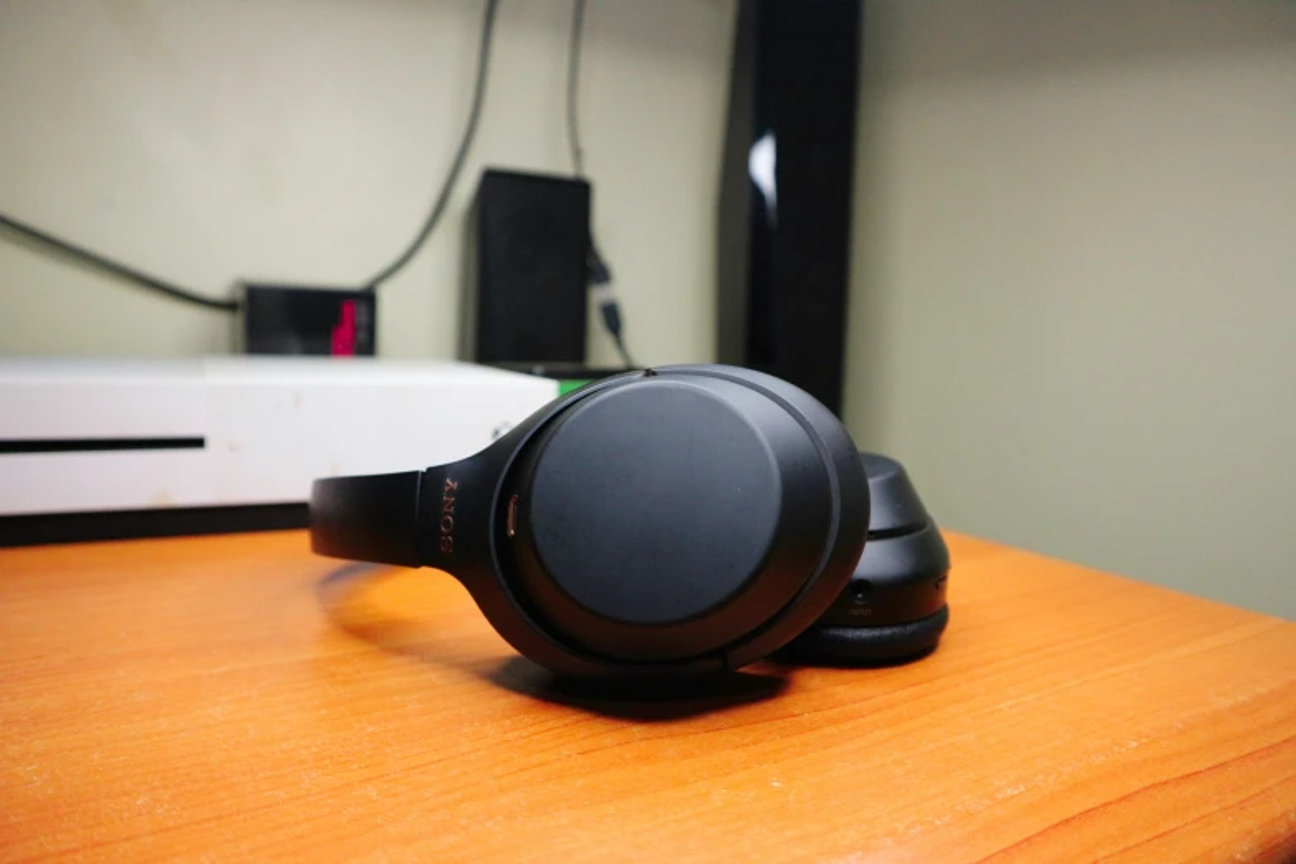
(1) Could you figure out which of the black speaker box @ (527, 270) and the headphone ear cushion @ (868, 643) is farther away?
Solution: The black speaker box, I'd say.
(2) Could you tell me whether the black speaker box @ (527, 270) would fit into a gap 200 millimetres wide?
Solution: Yep
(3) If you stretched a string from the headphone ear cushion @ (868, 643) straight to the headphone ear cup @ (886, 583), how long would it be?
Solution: My estimate is 1.8 centimetres.
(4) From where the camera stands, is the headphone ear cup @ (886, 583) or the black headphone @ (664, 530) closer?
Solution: The black headphone is closer.
